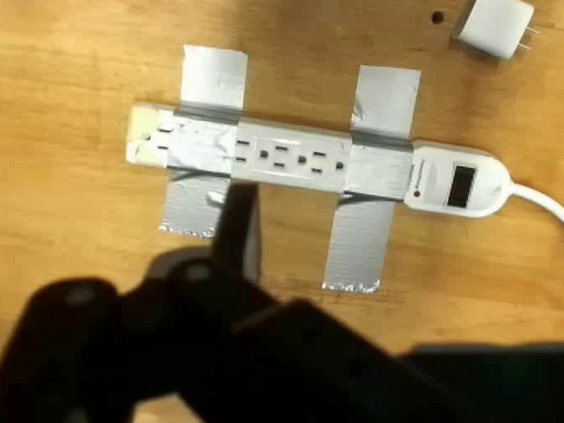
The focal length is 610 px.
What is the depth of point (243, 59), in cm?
46.0
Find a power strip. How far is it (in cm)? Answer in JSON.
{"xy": [296, 157], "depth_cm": 45.3}
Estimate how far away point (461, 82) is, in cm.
46.9
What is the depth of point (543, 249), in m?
0.508
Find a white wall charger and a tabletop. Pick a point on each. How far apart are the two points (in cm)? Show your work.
White wall charger: at (495, 23), depth ~ 43.6 cm
Tabletop: at (20, 67), depth ~ 45.7 cm
Offset in the image plane ~ 34.9 cm
Depth offset = 45.7 - 43.6 = 2.1 cm
Distance = sqrt(offset in the image plane**2 + depth offset**2) = sqrt(34.9**2 + 2.1**2) = 35.0 cm
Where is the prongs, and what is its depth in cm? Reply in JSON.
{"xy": [530, 29], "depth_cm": 45.8}
